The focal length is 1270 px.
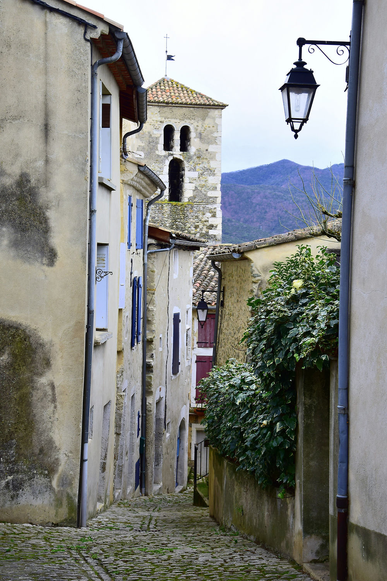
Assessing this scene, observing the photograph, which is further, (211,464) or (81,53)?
(211,464)

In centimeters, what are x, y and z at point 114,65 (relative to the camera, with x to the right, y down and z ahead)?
(-109, -310, 1753)

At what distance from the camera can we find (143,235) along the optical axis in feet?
93.5

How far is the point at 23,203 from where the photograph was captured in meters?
14.9

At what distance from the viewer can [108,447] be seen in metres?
21.1

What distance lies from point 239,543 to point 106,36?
6235mm

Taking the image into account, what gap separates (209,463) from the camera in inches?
907

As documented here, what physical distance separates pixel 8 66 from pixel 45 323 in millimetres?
3033

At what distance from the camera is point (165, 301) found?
3295 cm

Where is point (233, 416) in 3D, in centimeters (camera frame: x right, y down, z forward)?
(51, 159, 1601)

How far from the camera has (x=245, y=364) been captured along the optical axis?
19.2 m

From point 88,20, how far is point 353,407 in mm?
7417

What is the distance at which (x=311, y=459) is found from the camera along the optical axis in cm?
1141

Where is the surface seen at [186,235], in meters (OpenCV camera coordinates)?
(-0.19, -1.43, 33.04)

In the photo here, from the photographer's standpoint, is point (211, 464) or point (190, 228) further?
point (190, 228)

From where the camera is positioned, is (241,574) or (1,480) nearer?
(241,574)

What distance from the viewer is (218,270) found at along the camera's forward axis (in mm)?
28669

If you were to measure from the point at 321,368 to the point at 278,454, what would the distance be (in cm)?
191

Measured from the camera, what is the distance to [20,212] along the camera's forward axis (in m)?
14.9

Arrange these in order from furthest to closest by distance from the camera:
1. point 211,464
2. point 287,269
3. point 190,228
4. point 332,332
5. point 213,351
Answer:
1. point 190,228
2. point 213,351
3. point 211,464
4. point 287,269
5. point 332,332

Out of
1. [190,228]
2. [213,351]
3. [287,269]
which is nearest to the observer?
[287,269]

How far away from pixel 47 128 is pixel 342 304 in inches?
247

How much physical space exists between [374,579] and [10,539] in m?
5.12
